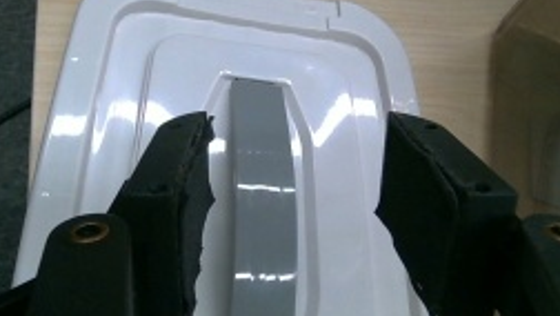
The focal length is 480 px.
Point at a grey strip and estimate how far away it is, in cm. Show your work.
Pixel: (258, 139)
Opposite edges: (236, 230), (296, 231)
Span in the image = sqrt((296 - 236)^2 + (231 - 230)^2) = 60 px
Real span ≈ 2.4 cm
Depth = focal length * real span / span in the image = 480 * 2.4 / 60 = 19.2 cm
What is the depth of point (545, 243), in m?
0.066
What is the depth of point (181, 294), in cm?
7.9
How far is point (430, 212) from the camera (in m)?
0.082
